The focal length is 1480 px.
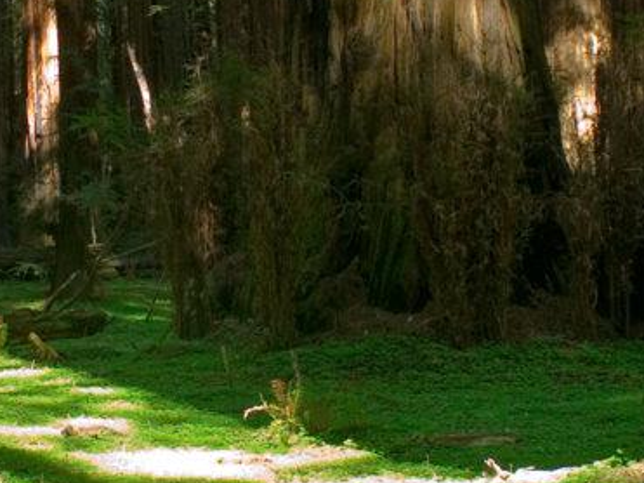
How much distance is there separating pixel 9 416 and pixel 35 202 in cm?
1338

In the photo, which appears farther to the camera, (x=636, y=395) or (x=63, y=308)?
(x=63, y=308)

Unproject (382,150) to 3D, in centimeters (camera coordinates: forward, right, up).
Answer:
(835, 34, 51)

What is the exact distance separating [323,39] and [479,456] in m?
3.95

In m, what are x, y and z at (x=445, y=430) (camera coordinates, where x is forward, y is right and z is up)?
(5.96, 0.48, -0.74)

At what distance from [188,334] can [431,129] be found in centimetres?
188

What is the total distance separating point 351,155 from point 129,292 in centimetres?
826

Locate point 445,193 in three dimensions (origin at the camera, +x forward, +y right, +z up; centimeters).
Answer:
(772, 63, 25)

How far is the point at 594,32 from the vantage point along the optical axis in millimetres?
13097

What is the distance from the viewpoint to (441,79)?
8443 mm

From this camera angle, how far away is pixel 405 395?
685cm

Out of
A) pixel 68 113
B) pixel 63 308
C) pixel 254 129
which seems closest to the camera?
pixel 254 129

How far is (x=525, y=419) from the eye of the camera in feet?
20.1

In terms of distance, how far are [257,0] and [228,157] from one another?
5.18ft

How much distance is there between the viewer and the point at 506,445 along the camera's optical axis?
563 cm

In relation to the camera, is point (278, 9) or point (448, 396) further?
point (278, 9)

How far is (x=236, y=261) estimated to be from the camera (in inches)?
336

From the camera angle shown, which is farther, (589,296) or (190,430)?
(589,296)

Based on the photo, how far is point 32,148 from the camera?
20.6 metres

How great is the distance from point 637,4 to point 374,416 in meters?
8.37

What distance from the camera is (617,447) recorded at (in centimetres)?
539

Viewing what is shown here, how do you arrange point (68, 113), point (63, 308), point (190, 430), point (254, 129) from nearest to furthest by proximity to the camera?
point (190, 430)
point (254, 129)
point (63, 308)
point (68, 113)

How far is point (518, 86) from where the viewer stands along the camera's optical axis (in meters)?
8.55
